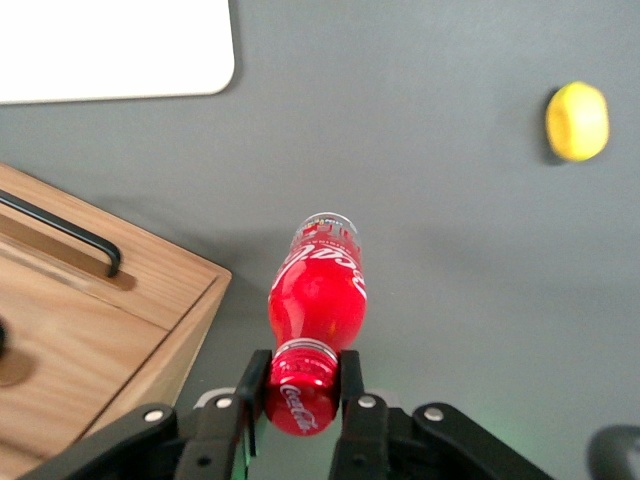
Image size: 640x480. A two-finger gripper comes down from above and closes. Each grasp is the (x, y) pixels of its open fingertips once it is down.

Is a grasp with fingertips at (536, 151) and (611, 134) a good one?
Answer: Yes

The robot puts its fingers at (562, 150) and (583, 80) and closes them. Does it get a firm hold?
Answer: No

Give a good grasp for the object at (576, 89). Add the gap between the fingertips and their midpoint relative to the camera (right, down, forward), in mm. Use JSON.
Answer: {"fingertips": [[564, 81], [567, 163]], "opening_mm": 90, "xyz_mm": [272, -132, 431]}

